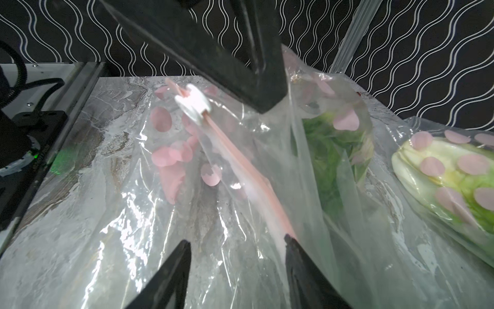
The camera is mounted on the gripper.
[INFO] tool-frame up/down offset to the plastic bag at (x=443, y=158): down by 0.026 meters
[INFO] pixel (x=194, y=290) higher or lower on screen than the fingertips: lower
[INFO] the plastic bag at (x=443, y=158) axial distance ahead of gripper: 0.148 meters
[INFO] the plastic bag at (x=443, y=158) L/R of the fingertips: right
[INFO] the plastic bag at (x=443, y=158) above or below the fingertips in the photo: above
